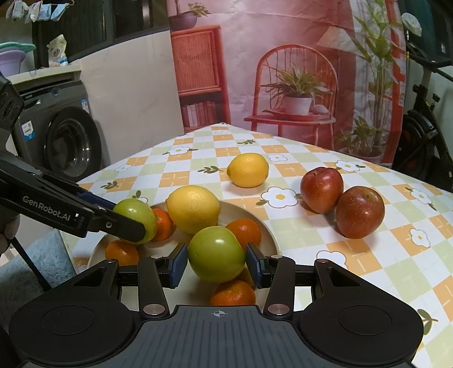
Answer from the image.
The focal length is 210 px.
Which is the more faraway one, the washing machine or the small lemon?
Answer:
the washing machine
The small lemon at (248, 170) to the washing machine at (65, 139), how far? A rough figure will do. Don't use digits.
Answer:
forty-six inches
